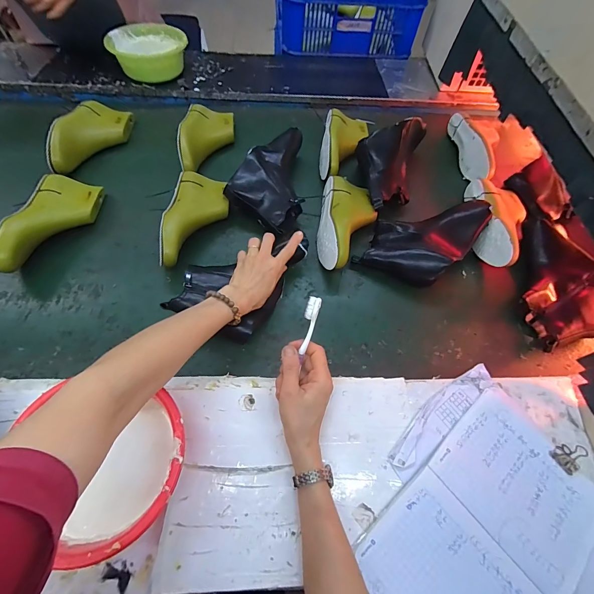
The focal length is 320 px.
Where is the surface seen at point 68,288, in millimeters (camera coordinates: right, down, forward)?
(-408, -16, 574)

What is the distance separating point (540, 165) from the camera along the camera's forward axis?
0.715 meters

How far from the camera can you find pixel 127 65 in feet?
2.630

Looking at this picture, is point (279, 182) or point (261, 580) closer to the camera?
point (261, 580)

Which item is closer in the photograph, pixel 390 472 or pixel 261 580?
pixel 261 580

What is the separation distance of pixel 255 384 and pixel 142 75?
0.838 meters

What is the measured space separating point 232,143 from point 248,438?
26.17 inches

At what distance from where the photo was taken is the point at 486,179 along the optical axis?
720mm

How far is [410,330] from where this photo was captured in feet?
1.862

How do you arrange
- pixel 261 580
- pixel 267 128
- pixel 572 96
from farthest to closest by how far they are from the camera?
pixel 267 128 > pixel 572 96 > pixel 261 580

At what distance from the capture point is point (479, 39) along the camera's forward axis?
28.53 inches

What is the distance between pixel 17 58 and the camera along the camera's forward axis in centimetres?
95.2

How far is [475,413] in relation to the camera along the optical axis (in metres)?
0.471

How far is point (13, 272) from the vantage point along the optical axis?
556 mm

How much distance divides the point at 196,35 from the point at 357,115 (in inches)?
36.28

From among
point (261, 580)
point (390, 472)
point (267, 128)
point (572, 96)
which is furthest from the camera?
point (267, 128)

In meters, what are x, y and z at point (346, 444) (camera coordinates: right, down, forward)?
(0.069, 0.207, 0.450)

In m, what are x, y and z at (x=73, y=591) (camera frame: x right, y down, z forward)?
(-0.249, 0.329, 0.358)

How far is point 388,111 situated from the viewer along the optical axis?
89.1 centimetres

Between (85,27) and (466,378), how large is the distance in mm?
1175

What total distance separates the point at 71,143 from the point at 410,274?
75.4 centimetres

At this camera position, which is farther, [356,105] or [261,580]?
[356,105]

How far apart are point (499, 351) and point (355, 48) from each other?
97.2 cm
